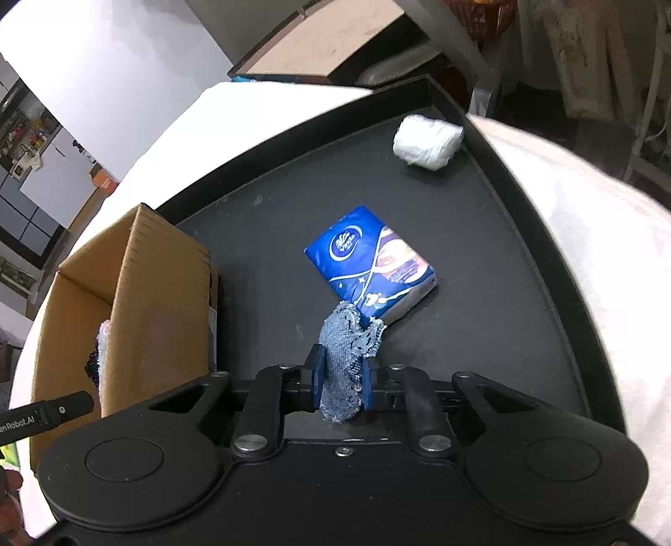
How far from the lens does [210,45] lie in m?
1.092

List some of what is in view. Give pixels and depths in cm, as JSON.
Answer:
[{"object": "cardboard box", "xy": [146, 303], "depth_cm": 15.0}, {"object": "black tray", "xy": [524, 294], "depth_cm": 15.4}, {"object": "blue tissue pack", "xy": [368, 269], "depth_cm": 17.2}]

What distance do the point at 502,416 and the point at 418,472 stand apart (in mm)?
28

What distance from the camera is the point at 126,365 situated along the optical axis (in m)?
0.124

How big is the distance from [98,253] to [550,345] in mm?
318

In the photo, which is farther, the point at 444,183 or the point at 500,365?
the point at 444,183

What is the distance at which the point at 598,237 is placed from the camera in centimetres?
14.3

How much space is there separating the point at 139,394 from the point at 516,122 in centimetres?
61.4

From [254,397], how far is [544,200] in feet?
0.642

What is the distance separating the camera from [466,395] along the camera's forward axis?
77 millimetres

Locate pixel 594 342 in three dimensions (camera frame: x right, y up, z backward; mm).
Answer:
(116, -30, -108)

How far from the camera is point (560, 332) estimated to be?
13.7 cm

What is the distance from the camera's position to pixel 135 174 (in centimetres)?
49.5

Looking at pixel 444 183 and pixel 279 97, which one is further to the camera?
pixel 279 97

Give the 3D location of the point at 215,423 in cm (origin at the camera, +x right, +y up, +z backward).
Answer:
(-3.3, -3.8, -7.0)

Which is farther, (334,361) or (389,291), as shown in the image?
(389,291)

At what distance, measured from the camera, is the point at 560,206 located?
0.161m

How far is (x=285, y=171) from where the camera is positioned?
10.55 inches
